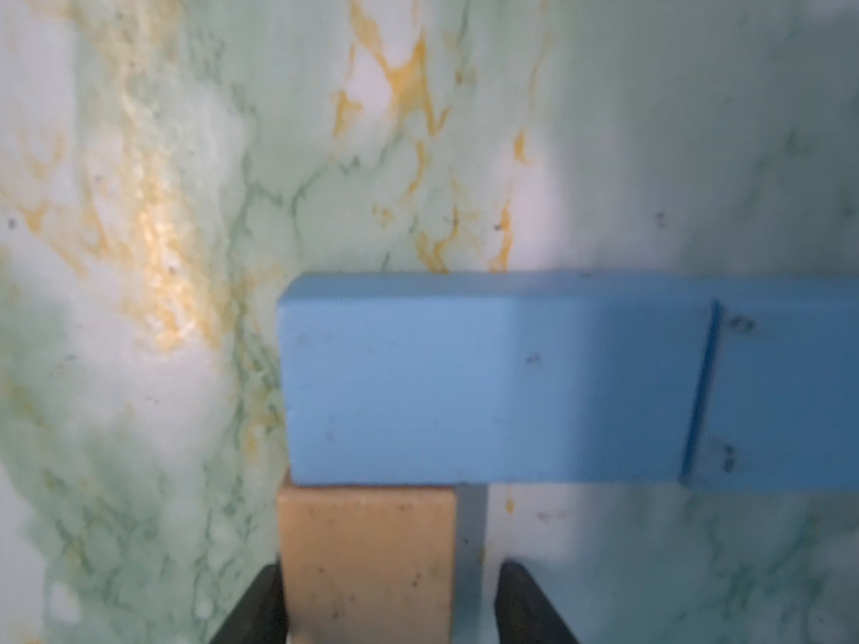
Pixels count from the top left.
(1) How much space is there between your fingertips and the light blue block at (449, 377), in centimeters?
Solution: 5.2cm
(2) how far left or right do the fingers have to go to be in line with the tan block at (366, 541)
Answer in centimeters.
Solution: left: 0.3cm
